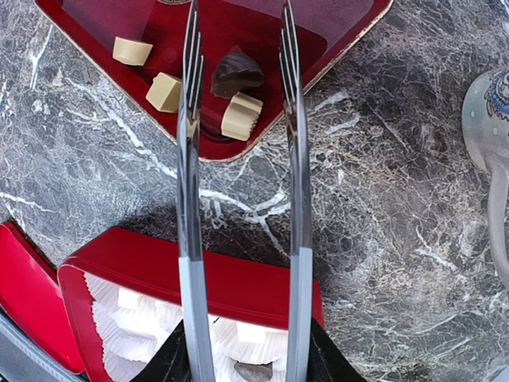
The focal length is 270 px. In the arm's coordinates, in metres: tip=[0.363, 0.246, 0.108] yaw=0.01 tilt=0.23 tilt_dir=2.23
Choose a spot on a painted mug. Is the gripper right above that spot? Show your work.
Painted mug: pixel (481, 135)
Spot straight below the gripper: (268, 233)
Gap right in the picture ≈ 0.131 m
Gap up in the picture ≈ 0.074 m
Picture right, in the arm's axes = (cos(yaw), sin(yaw)) = (cos(0.01), sin(0.01)) = (1.000, 0.010)
Picture up, in the arm's axes = (-sin(yaw), cos(yaw)) = (-0.010, 1.000)
Move = gap right × picture right + gap up × picture up = 0.131 × (1.000, 0.010) + 0.074 × (-0.010, 1.000) = (0.130, 0.075) m
Goal = tip + move = (0.363, 0.246) + (0.130, 0.075) = (0.493, 0.321) m
Length of the move = √(0.130² + 0.075²) = 0.150 m
Lined up (within 0.02 m)? 0.150 ≥ 0.02, so no
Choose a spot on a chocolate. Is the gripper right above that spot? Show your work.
Chocolate: pixel (237, 73)
Spot straight below the gripper: (268, 233)
Gap right in the picture ≈ -0.014 m
Gap up in the picture ≈ 0.099 m
Picture right, in the arm's axes = (cos(yaw), sin(yaw)) = (cos(0.01), sin(0.01)) = (1.000, 0.010)
Picture up, in the arm's axes = (-sin(yaw), cos(yaw)) = (-0.010, 1.000)
Move = gap right × picture right + gap up × picture up = -0.014 × (1.000, 0.010) + 0.099 × (-0.010, 1.000) = (-0.015, 0.099) m
Goal = tip + move = (0.363, 0.246) + (-0.015, 0.099) = (0.348, 0.345) m
Length of the move = √((-0.015)² + 0.099²) = 0.100 m
Lined up (within 0.02 m)? 0.100 ≥ 0.02, so no
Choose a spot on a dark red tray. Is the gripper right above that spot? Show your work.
Dark red tray: pixel (246, 25)
Spot straight below the gripper: (268, 233)
Gap right in the picture ≈ -0.012 m
Gap up in the picture ≈ 0.134 m
Picture right, in the arm's axes = (cos(yaw), sin(yaw)) = (cos(0.01), sin(0.01)) = (1.000, 0.010)
Picture up, in the arm's axes = (-sin(yaw), cos(yaw)) = (-0.010, 1.000)
Move = gap right × picture right + gap up × picture up = -0.012 × (1.000, 0.010) + 0.134 × (-0.010, 1.000) = (-0.013, 0.134) m
Goal = tip + move = (0.363, 0.246) + (-0.013, 0.134) = (0.350, 0.380) m
Length of the move = √((-0.013)² + 0.134²) = 0.135 m
Lined up (within 0.02 m)? 0.135 ≥ 0.02, so no
